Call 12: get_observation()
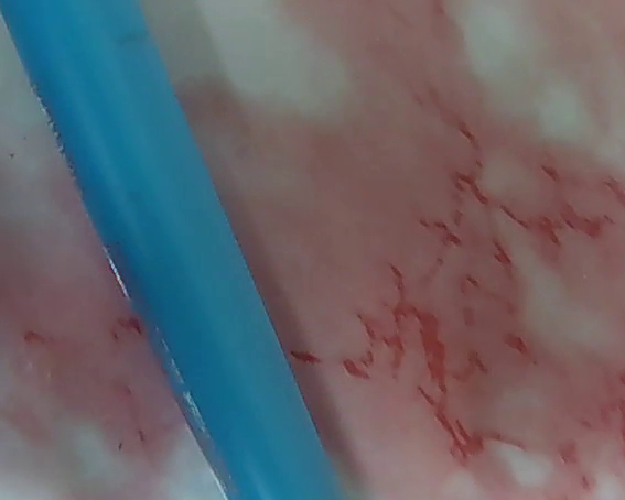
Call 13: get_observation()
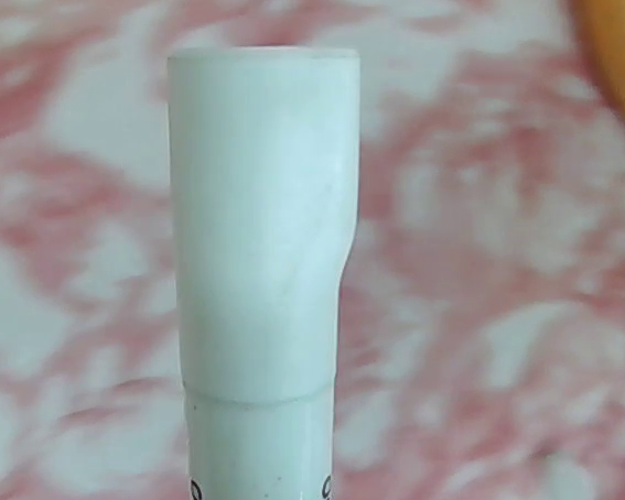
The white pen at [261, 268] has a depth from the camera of 6.1 centimeters.
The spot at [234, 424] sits 6.5 centimeters from the camera.
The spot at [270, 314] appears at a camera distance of 6.2 centimeters.
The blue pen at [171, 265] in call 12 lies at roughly 8.7 centimeters from the camera.
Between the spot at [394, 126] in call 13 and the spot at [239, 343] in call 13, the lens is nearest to the spot at [239, 343] in call 13.
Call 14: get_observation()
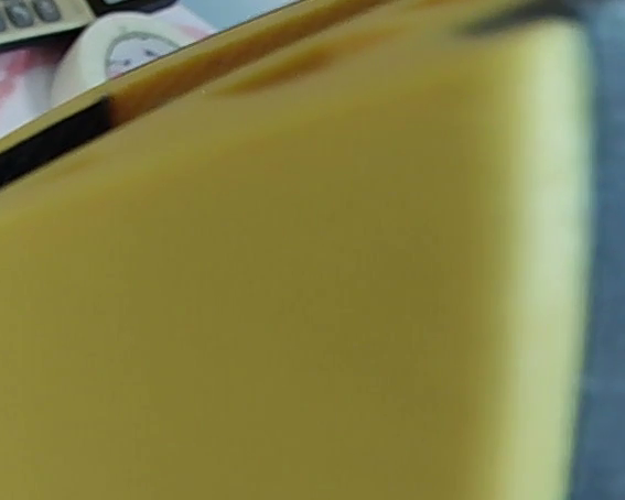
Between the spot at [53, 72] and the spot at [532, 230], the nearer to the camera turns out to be the spot at [532, 230].
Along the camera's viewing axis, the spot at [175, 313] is 3.4 centimeters out.
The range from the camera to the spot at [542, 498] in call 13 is 34.7 centimeters.
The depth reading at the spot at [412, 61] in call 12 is 9.5 centimeters.
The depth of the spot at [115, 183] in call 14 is 3.4 centimeters.
